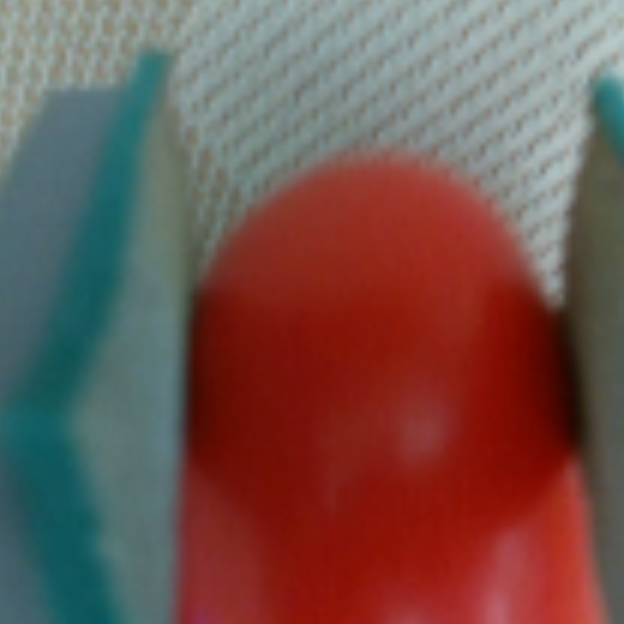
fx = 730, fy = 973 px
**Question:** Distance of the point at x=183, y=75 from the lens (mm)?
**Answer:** roughly 120 millimeters

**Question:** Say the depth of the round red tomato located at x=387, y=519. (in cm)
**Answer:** roughly 6.7 centimeters

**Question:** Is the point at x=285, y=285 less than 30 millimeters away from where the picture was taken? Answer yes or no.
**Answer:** no

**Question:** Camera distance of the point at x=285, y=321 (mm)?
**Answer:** roughly 69 millimeters

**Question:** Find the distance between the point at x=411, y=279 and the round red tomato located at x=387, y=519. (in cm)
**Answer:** roughly 1.7 centimeters

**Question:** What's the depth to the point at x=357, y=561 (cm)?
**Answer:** roughly 6.9 centimeters

